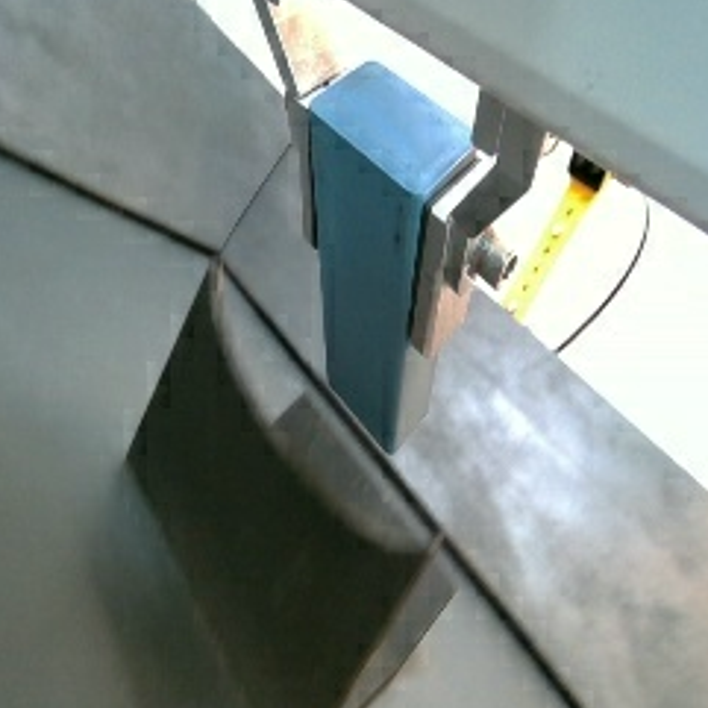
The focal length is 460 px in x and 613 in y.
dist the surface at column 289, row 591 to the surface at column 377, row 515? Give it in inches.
3.8 inches

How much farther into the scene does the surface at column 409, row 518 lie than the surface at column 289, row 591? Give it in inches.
8.4 inches

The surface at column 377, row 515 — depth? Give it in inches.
9.5 inches

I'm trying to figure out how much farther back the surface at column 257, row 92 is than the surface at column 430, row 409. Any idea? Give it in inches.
6.6 inches

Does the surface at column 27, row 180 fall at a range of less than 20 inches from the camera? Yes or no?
yes

